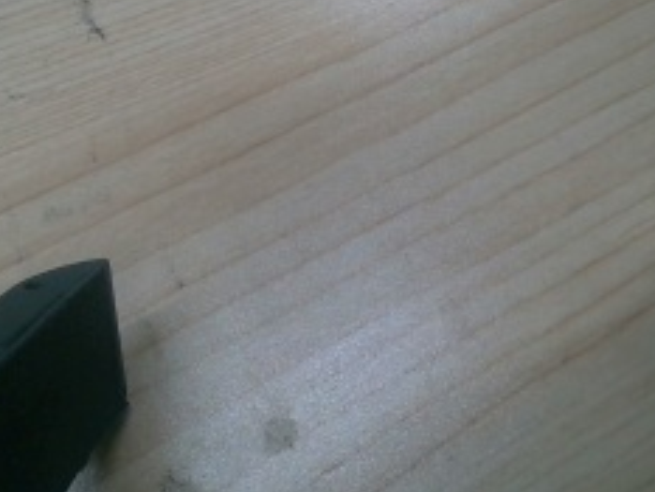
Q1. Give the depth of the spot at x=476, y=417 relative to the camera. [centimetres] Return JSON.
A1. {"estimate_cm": 9.7}

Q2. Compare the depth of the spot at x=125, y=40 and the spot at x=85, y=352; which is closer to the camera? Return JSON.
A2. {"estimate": "spot at x=85, y=352"}

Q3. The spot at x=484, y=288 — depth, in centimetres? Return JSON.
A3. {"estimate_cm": 10.6}

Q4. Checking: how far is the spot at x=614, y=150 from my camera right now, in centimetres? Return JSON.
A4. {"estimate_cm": 11.6}

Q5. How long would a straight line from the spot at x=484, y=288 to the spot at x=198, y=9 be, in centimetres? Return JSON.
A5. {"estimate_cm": 8.6}

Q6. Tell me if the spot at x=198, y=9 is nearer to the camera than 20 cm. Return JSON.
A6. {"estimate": true}

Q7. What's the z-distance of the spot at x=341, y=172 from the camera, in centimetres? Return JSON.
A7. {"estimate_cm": 11.6}

